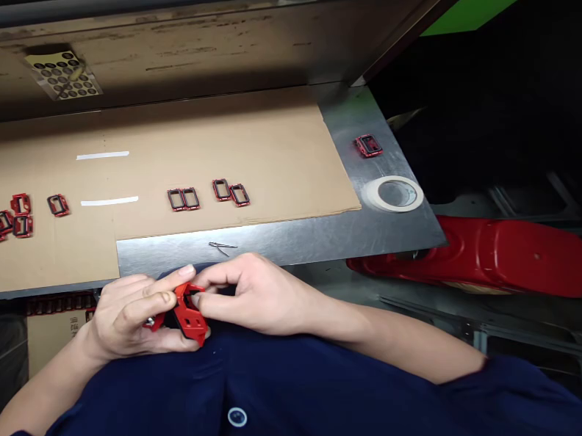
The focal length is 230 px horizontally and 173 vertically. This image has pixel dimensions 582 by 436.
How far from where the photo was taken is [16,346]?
1.615 feet

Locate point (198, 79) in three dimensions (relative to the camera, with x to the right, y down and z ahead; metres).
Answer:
(-0.190, -0.425, 0.470)

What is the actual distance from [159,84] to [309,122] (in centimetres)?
38.2

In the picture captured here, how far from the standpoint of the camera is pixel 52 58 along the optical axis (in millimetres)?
245

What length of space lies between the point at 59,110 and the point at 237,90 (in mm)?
467

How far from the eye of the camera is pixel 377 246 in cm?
64.1

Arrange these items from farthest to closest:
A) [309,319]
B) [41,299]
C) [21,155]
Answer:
1. [41,299]
2. [21,155]
3. [309,319]

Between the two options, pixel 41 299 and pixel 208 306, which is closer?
pixel 208 306

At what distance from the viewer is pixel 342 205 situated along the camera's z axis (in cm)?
61.6

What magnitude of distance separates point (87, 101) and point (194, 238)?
1.684ft

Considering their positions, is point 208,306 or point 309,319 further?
point 309,319

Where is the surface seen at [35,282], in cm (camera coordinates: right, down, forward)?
(-49.7, 19.3, 33.1)

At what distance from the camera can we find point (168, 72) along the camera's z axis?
40.5 centimetres

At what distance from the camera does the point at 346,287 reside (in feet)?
5.07

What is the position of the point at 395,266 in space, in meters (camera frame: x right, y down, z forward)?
(0.418, 0.282, 1.411)

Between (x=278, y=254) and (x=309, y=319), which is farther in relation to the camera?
(x=278, y=254)

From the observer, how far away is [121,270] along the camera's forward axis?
41.5cm

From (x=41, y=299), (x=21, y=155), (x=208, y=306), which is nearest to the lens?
(x=208, y=306)

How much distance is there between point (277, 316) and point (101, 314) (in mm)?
143

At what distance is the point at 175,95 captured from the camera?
0.50 m

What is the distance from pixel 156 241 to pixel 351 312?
371 mm

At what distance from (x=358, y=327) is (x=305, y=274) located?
123.8 cm

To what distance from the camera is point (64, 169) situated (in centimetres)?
38.0
